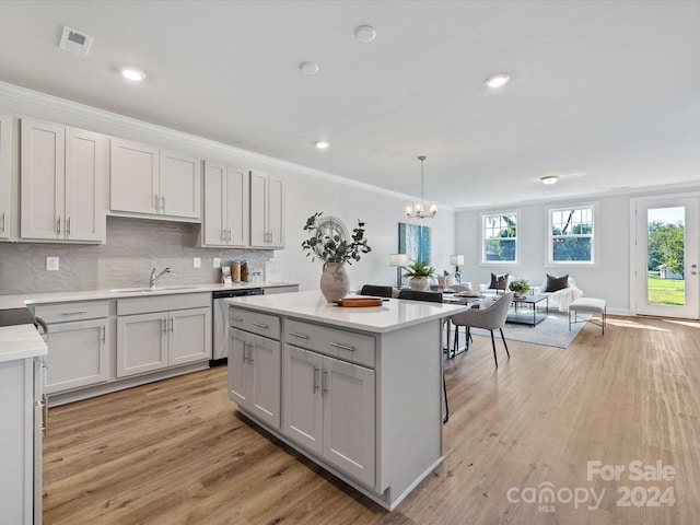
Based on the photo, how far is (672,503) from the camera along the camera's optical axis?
63.9 inches

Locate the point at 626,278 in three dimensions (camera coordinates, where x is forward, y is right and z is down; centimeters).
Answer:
(680, 569, 33)

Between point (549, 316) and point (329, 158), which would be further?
point (549, 316)

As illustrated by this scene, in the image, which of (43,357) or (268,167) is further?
(268,167)

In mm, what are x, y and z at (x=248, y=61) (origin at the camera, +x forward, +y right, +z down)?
(2385, -730, -1448)

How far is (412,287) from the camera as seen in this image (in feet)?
15.4

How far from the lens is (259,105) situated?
306 centimetres

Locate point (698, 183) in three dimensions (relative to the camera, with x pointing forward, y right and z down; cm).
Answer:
(600, 632, -144)

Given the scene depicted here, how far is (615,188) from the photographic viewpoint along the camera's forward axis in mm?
6539

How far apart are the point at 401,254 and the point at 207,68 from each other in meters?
5.13

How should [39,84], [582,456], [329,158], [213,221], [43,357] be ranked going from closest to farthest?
1. [43,357]
2. [582,456]
3. [39,84]
4. [213,221]
5. [329,158]

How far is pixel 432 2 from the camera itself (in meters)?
1.81

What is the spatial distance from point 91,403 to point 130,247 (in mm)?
1481

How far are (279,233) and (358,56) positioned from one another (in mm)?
2549

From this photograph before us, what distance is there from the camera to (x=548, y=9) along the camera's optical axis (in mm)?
1855

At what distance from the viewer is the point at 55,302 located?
2547mm

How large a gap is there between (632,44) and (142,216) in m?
4.11

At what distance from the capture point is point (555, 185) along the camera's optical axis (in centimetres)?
630

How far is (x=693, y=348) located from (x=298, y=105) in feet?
18.8

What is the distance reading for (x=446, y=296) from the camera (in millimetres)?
4801

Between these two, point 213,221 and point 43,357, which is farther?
point 213,221

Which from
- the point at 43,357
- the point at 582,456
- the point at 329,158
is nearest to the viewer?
the point at 43,357

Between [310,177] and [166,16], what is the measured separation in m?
3.32
